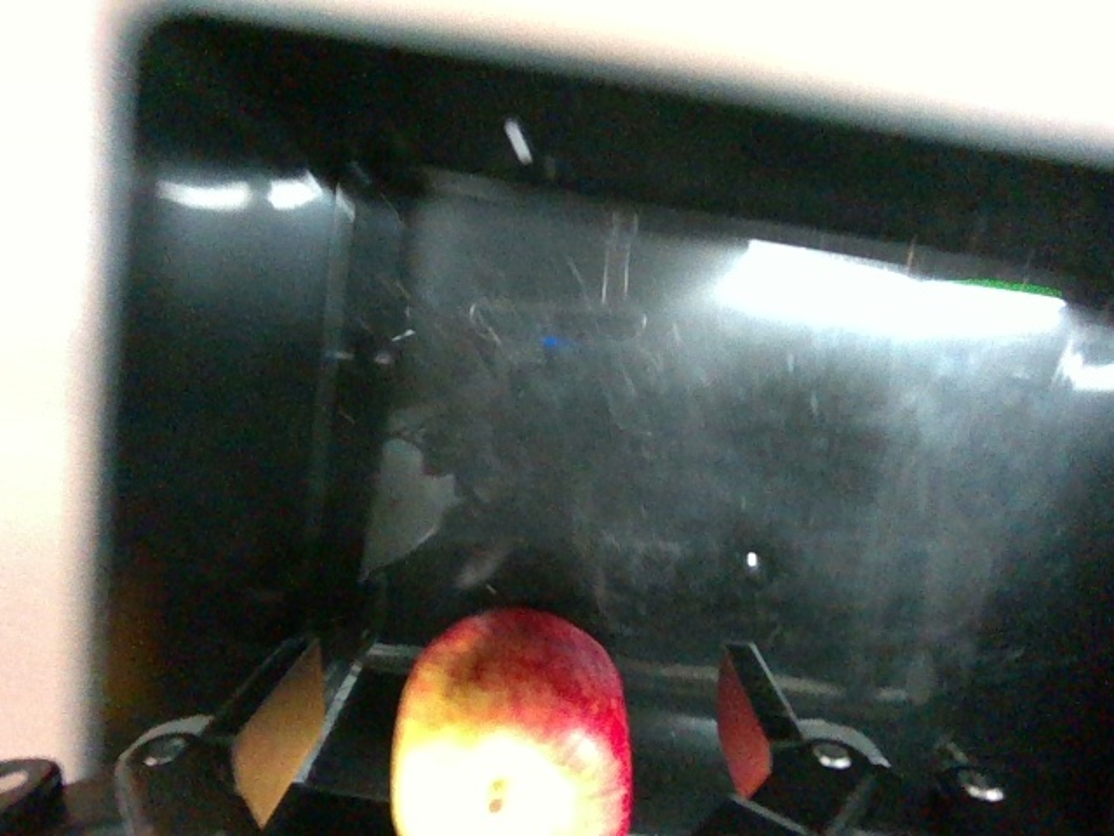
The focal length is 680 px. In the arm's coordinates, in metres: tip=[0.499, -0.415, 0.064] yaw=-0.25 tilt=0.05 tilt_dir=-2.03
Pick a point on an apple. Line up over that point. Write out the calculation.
Apple: pixel (512, 739)
Spot straight below the gripper: (534, 579)
Offset right in the picture ≈ -0.002 m
Offset up in the picture ≈ -0.017 m
Picture right, in the arm's axes = (cos(yaw), sin(yaw)) = (cos(-0.25), sin(-0.25)) = (0.969, -0.247)
Picture up, in the arm's axes = (-sin(yaw), cos(yaw)) = (0.247, 0.969)
Move = offset right × picture right + offset up × picture up = -0.002 × (0.969, -0.247) + (-0.017) × (0.247, 0.969) = (-0.006, -0.016) m
Target = tip + move = (0.499, -0.415) + (-0.006, -0.016) = (0.493, -0.431) m
Length of the move = √((-0.006)² + (-0.016)²) = 0.017 m
Lined up already (within 0.02 m)? 0.017 < 0.02, so yes
